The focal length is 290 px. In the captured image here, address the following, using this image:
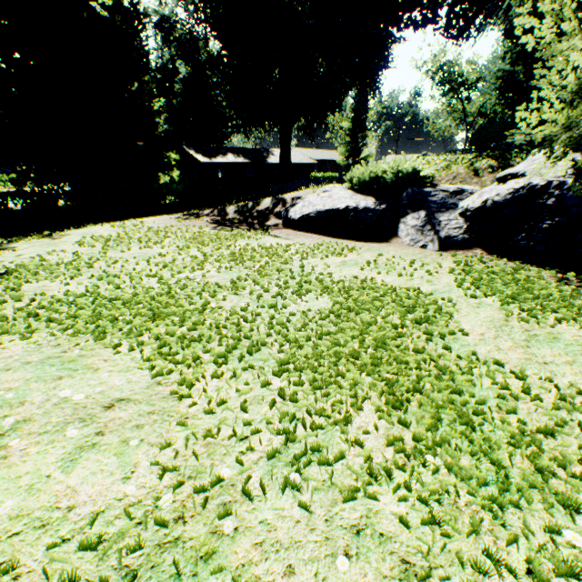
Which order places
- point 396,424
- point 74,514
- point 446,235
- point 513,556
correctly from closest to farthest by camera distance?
point 513,556
point 74,514
point 396,424
point 446,235

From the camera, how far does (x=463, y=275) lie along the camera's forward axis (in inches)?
212

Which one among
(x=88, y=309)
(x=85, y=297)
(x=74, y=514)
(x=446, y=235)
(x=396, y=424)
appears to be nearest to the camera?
(x=74, y=514)

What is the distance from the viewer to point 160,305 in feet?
14.4

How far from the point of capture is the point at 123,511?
179cm

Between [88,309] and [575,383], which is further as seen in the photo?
[88,309]

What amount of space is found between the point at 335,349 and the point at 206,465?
1763mm

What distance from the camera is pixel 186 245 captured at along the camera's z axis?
7.82 meters

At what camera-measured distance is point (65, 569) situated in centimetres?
153

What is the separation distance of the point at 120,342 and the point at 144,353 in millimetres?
437

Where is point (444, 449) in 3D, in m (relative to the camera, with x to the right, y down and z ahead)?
(1.14, 1.18, 2.16)

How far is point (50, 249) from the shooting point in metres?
7.59

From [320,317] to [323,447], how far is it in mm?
2020

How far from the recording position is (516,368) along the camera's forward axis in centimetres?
308

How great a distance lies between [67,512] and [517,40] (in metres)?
42.2

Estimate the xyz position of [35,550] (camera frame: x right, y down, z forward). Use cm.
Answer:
(-140, 143, 160)

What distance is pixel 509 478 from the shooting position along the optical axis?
6.29 ft

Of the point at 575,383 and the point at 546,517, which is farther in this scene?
the point at 575,383

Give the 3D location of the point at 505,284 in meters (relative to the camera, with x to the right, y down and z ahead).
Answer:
(3.86, -0.12, 5.24)

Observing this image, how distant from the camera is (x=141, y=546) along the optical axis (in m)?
1.62

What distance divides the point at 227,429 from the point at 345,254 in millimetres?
5406

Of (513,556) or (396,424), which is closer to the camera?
(513,556)

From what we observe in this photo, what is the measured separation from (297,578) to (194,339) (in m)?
2.54
